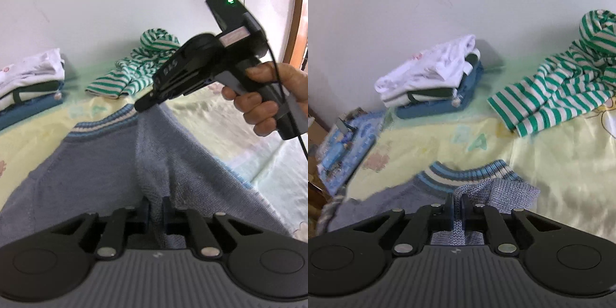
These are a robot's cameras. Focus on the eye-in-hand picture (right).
Point (333, 164) is how far from the camera? Measure in cm.
=> 65.4 centimeters.
Need the farther of the bed located at (564, 166) and point (329, 189) from the camera.
=> Point (329, 189).
i need the depth for point (464, 149)
Measure in cm.
=> 30.0 centimeters.
